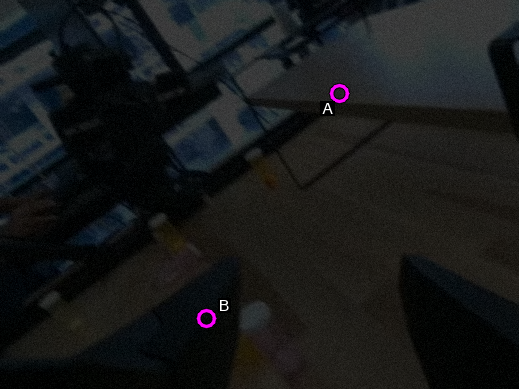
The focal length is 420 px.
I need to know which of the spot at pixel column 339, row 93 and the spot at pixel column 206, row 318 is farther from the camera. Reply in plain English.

I think the spot at pixel column 339, row 93.

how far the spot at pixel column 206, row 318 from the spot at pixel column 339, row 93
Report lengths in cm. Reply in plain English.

About 28.9 cm, straight-line.

